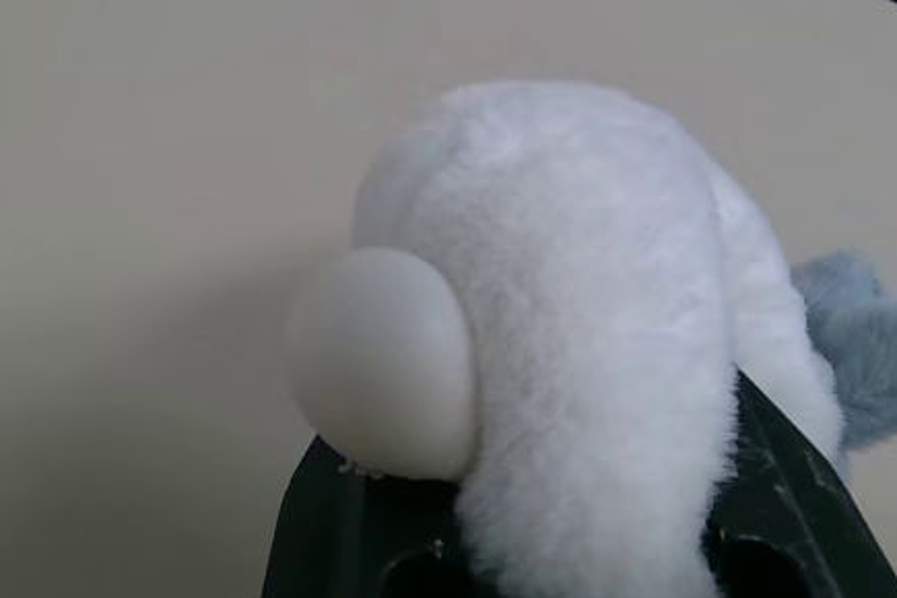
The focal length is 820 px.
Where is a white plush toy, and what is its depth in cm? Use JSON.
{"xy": [553, 295], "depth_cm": 6.1}
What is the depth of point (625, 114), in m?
0.077
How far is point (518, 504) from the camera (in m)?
0.058
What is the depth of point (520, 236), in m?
0.064
